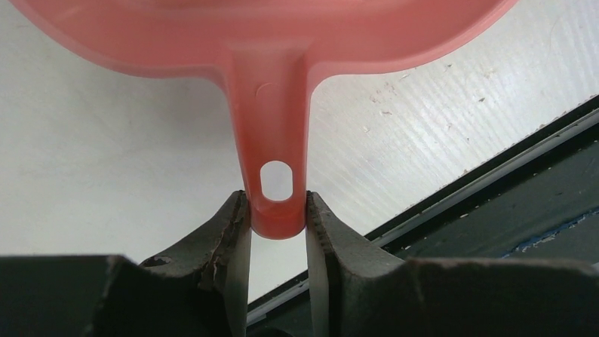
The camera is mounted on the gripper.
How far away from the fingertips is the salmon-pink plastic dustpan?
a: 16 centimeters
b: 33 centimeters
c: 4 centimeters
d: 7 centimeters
d
